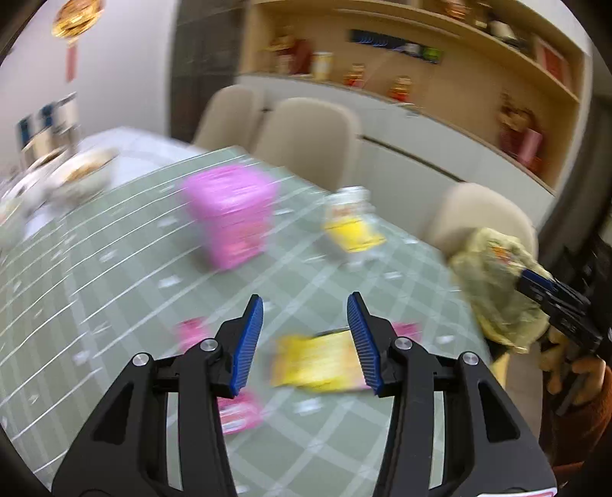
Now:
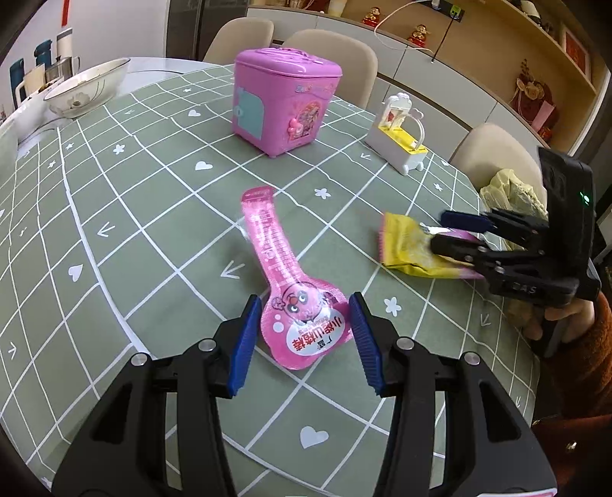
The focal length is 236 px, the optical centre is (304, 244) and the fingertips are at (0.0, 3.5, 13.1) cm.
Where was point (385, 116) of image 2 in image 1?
[330, 213]
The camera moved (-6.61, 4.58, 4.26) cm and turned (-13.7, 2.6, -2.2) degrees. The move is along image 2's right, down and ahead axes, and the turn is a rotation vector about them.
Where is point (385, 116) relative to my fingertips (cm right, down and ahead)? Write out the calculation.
Same point in image 1: (330, 213)
Lens distortion: too large to triangulate
Estimated depth ≈ 23.9 cm
Right of the camera ≈ 9.7 cm
Down from the camera ≈ -15.2 cm
Offset = (right, down, depth) − fingertips = (9.7, -15.2, 23.9) − (0.0, 3.5, 13.1) = (9.7, -18.7, 10.8) cm
Between the fingers? no
